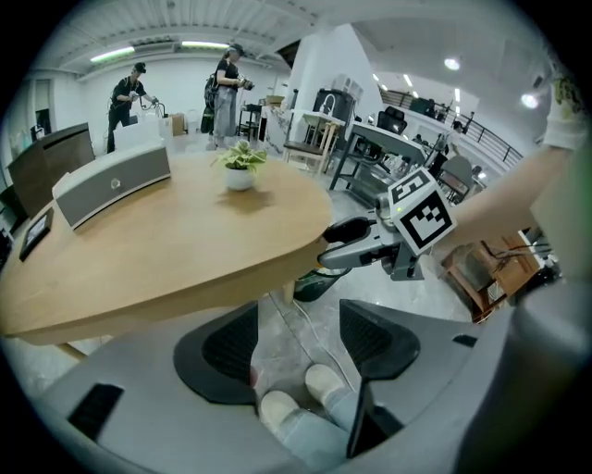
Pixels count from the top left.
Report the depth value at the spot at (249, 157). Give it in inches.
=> 7.8
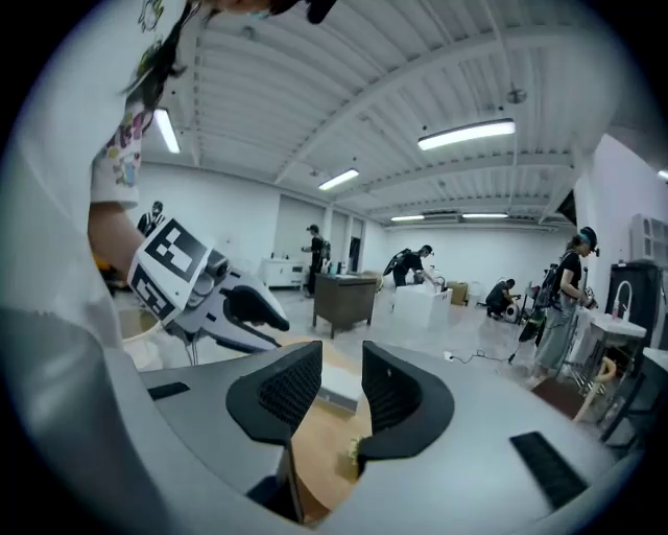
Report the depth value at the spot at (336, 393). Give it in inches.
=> 19.1
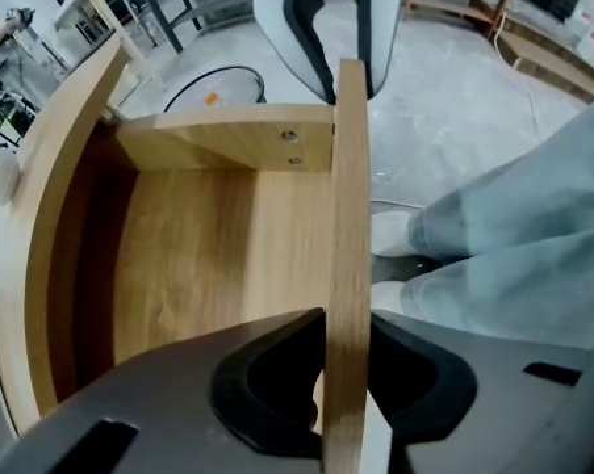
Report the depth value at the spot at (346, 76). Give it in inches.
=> 3.6
